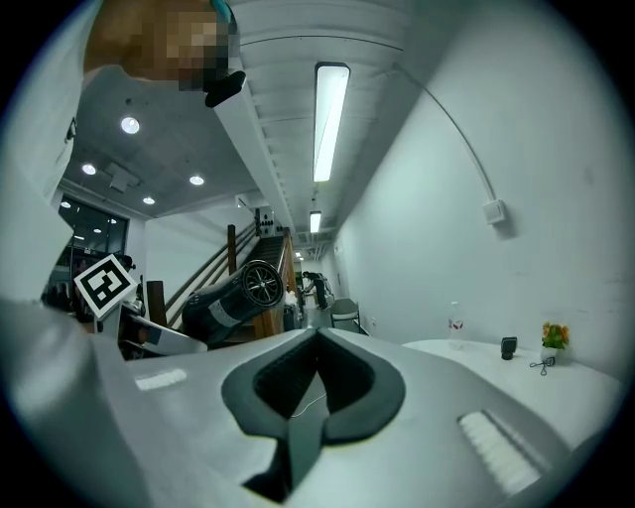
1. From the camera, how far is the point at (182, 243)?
1.99 m
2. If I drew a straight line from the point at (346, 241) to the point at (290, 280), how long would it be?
1.51 m
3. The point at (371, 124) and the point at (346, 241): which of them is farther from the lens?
the point at (346, 241)
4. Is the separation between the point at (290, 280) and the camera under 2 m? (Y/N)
N
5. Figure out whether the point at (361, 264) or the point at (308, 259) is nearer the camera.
the point at (361, 264)
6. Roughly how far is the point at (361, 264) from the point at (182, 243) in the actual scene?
2.99 m
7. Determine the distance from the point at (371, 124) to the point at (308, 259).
4.39 m
